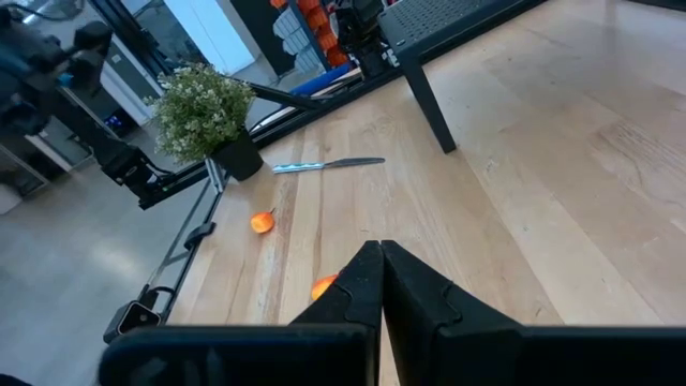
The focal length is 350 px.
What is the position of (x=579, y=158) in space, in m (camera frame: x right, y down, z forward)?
(0.214, -0.034, 0.312)

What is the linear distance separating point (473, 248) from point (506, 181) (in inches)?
3.25

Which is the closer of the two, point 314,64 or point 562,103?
point 562,103

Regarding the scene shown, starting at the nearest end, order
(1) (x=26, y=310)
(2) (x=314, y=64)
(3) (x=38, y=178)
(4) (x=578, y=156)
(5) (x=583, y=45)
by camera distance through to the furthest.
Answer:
1. (4) (x=578, y=156)
2. (5) (x=583, y=45)
3. (2) (x=314, y=64)
4. (1) (x=26, y=310)
5. (3) (x=38, y=178)

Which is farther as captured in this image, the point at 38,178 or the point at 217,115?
the point at 38,178

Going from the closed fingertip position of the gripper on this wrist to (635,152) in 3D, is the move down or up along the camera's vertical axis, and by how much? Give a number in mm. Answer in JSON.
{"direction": "up", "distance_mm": 54}

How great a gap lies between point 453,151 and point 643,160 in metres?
0.17

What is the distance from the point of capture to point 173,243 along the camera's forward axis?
261.8 cm

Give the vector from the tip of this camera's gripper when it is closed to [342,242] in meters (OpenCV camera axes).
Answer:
(-0.012, 0.034, 0.280)

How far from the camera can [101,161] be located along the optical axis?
72.4 centimetres

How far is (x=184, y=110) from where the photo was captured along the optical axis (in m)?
0.54

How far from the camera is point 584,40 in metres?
0.45

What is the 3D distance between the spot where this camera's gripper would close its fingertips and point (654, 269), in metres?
0.22

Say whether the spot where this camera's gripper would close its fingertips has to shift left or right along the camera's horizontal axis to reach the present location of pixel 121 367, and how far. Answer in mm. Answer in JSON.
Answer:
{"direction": "left", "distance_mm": 34}

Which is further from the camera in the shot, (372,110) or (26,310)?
(26,310)

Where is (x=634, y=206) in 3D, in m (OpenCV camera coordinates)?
(0.216, 0.008, 0.255)

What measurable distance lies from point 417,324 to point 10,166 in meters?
6.41

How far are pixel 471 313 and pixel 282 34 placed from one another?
9.214ft

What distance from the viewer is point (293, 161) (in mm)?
618

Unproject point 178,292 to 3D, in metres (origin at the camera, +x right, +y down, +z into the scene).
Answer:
(-0.232, 0.136, 0.483)

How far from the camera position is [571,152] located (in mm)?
320

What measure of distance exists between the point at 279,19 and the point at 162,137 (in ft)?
7.39

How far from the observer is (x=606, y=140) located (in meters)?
0.31

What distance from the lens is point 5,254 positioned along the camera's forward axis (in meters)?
4.28

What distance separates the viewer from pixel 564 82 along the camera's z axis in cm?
40.3

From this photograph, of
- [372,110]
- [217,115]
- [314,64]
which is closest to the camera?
[217,115]

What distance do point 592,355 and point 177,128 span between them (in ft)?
1.97
